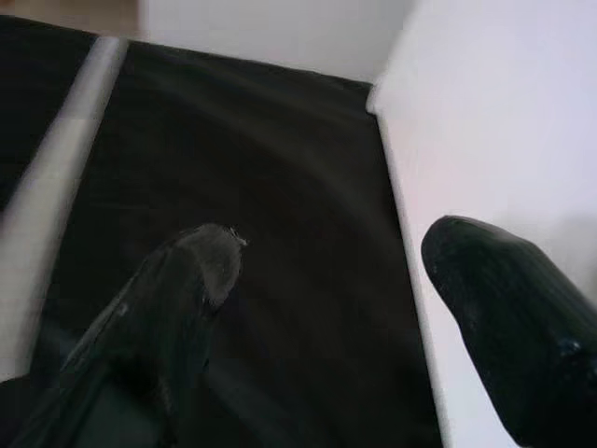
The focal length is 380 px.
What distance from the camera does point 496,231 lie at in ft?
0.266

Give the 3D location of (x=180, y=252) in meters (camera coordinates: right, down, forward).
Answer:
(-0.024, 0.006, 0.076)

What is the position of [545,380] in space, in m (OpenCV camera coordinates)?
(0.039, 0.025, 0.060)

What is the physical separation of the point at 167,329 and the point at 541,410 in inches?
2.44

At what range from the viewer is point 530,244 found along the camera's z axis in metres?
0.075

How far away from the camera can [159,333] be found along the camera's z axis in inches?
2.40

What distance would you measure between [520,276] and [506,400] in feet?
0.072

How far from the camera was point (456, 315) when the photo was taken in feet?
0.273

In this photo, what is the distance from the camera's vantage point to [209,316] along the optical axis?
79 millimetres

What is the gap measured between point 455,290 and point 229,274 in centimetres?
5.1

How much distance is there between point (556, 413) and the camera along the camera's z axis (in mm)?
60

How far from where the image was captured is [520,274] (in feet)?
0.220

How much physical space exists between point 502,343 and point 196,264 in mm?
58

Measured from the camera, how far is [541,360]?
0.060 metres

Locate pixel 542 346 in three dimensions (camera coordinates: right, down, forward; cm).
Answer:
(3.8, 2.0, 6.0)

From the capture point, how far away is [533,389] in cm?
6.2
